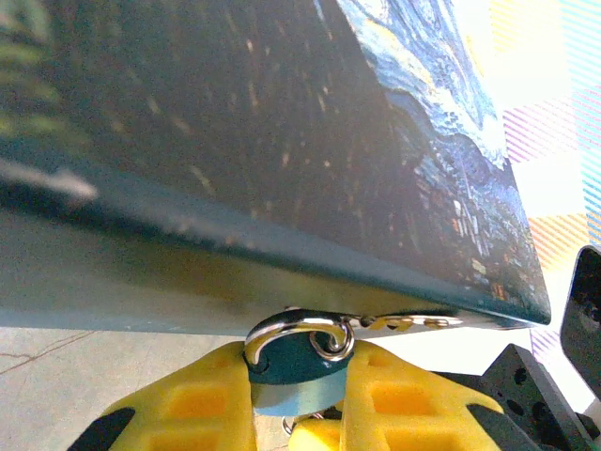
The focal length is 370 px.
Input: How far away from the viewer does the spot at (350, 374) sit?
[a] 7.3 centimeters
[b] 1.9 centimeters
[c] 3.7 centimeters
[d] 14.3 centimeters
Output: [a] 7.3 centimeters
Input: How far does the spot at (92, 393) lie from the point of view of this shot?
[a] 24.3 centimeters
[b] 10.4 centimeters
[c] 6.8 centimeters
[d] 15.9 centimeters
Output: [b] 10.4 centimeters
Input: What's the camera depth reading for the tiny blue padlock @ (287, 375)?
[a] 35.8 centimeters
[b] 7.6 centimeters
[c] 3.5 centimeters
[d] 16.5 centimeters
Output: [b] 7.6 centimeters
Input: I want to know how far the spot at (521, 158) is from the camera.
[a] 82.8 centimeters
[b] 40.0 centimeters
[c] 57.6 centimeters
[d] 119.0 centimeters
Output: [c] 57.6 centimeters
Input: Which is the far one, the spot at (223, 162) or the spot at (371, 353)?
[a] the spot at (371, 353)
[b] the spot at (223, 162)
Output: [a] the spot at (371, 353)
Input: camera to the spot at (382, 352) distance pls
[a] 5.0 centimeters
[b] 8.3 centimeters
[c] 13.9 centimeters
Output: [b] 8.3 centimeters
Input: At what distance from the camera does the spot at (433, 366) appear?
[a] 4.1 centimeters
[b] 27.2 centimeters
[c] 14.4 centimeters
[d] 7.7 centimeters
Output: [b] 27.2 centimeters
